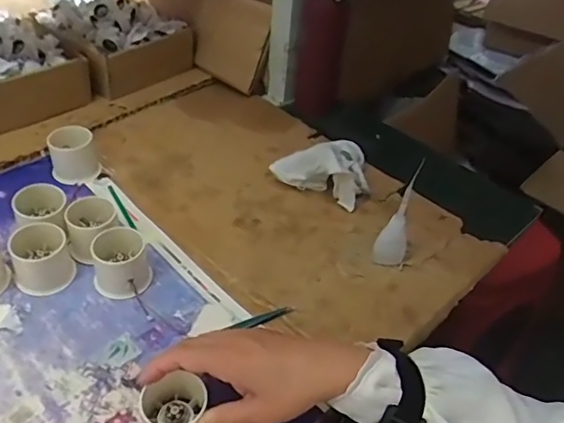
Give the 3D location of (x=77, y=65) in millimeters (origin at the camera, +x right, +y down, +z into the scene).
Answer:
(-282, -202, 715)

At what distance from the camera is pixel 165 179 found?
660 millimetres

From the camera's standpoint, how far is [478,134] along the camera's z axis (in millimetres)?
1303

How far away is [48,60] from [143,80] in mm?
133

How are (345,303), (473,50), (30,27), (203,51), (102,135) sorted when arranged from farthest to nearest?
(473,50) > (203,51) > (30,27) > (102,135) > (345,303)

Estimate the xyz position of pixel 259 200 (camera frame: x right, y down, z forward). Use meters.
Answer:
(-0.028, -0.013, 0.650)

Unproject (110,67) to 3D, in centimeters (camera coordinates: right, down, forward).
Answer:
(-24.4, -20.6, 73.9)

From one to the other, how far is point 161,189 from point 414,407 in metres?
0.397

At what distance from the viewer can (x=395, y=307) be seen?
536 mm

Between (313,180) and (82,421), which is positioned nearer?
(82,421)

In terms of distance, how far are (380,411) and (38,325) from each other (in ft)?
1.048

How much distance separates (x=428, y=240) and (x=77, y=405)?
415mm

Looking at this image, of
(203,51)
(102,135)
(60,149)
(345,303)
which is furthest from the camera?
(203,51)

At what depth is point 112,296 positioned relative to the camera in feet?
1.695

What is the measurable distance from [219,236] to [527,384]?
45.47 inches

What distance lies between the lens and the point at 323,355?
1.293ft

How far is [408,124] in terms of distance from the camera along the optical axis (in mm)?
1201

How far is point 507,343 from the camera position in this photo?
1344mm

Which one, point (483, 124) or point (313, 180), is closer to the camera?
point (313, 180)

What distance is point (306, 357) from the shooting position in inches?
15.36

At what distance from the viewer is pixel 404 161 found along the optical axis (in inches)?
31.71

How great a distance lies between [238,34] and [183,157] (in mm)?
271

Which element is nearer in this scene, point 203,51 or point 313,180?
point 313,180
